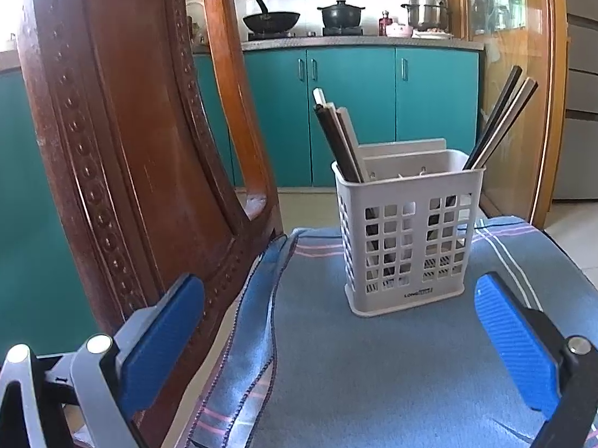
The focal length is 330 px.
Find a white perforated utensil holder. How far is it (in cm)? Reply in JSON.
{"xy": [405, 227], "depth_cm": 28.0}
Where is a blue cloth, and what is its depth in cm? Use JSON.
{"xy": [335, 421], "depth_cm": 20.1}
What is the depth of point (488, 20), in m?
1.338
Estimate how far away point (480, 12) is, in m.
1.442
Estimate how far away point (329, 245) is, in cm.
42.8
